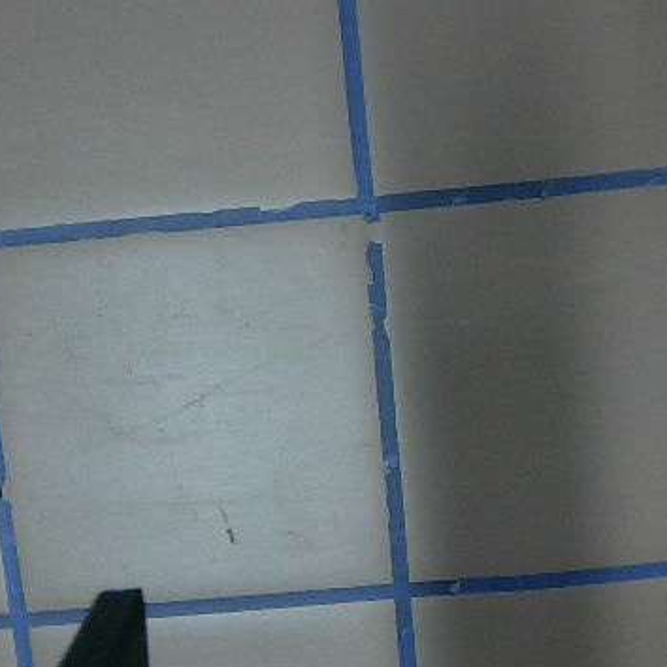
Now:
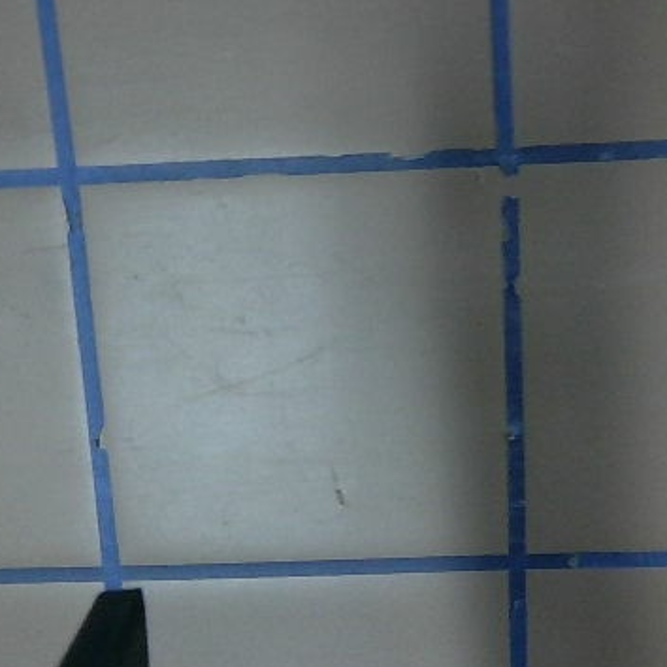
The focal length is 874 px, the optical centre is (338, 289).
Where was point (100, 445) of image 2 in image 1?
[3, 496]
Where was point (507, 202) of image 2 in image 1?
[371, 248]
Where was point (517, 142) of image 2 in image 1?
[376, 191]
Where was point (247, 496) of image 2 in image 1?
[144, 538]
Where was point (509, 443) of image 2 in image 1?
[387, 477]
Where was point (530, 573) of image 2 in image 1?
[415, 601]
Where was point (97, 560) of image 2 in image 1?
[5, 607]
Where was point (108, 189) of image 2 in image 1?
[1, 253]
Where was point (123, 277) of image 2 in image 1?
[17, 335]
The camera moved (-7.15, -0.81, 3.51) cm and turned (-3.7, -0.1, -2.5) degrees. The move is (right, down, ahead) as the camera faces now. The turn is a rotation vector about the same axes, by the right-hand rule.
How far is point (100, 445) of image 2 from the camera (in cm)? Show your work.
Match in image 1: (3, 496)
Lens distortion: small
Without the rotation = (3, 496) rotated by (3.7, 0.1, 2.5) degrees = (2, 423)
Disparity in x = 2 - 100 = -98 px
Pixels from centre = 2 - 338 = -336 px
Depth = (focal length * move right - pixels from centre * move ahead) / disparity = (874 * (-7.15) - (-336) * 3.51) / (-98) = (-6249.1 - (-1179.36)) / (-98) = -5069.74 / (-98) = 51.7 cm
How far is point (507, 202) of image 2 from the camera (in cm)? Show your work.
Match in image 1: (371, 248)
Lens distortion: small
Without the rotation = (371, 248) rotated by (3.7, 0.1, 2.5) degrees = (376, 193)
Disparity in x = 376 - 507 = -131 px
Pixels from centre = 376 - 338 = 38 px
Depth = (focal length * move right - pixels from centre * move ahead) / disparity = (874 * (-7.15) - 38 * 3.51) / (-131) = (-6249.1 - 133.38) / (-131) = -6382.48 / (-131) = 48.7 cm
